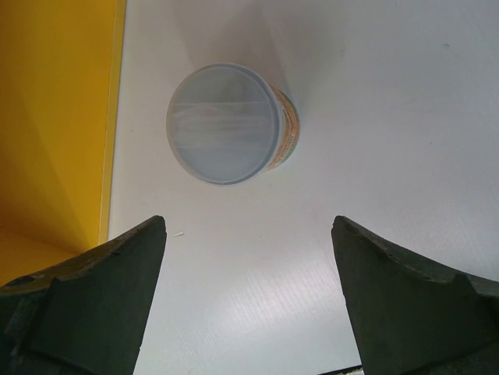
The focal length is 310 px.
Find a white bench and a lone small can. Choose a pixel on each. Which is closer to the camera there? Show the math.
White bench: pixel (405, 102), depth ≈ 23.0 cm
Lone small can: pixel (227, 126), depth ≈ 18.5 cm
Compare the depths: 18.5 < 23.0
Closer to the camera: lone small can
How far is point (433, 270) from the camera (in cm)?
8.2
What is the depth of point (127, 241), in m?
0.106
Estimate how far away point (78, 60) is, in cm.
30.1
